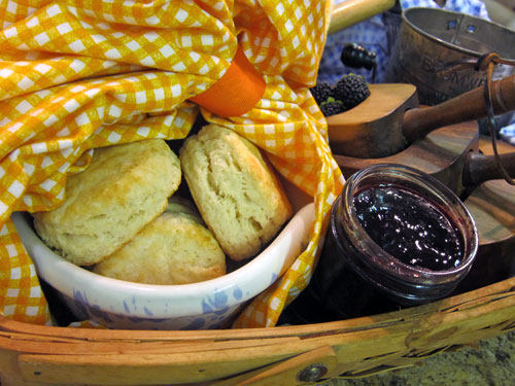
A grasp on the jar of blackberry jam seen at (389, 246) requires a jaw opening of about eight centimetres.
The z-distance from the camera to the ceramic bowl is twenty-eight centimetres.
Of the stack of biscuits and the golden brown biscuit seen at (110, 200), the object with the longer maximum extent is the stack of biscuits.
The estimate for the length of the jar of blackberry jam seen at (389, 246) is twelve centimetres.
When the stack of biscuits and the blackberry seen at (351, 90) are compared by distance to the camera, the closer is the stack of biscuits.
